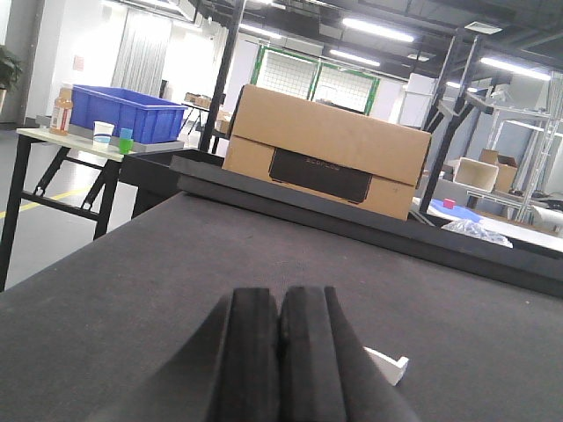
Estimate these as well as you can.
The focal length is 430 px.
- the cardboard box at pixel 340,156 major axis length: 0.46m
- nearer item, the blue bin at pixel 153,118 vs the cardboard box at pixel 340,156: the cardboard box
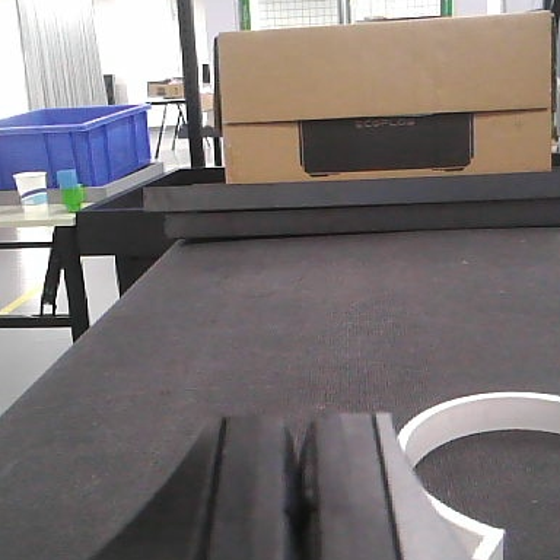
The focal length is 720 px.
- nearer item, the blue bin at pixel 102,142 vs the cardboard box at pixel 416,98: the cardboard box
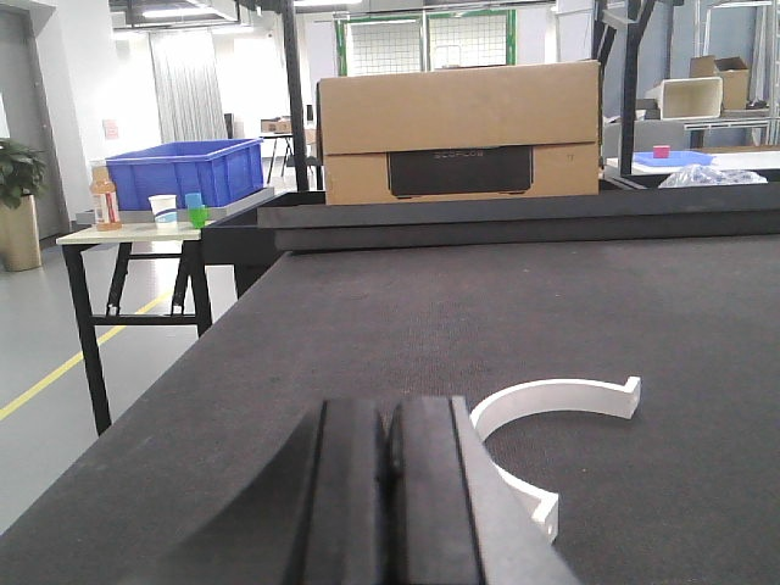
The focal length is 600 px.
- nearer item, the blue bin at pixel 223,170 vs the cardboard box at pixel 485,133: the cardboard box
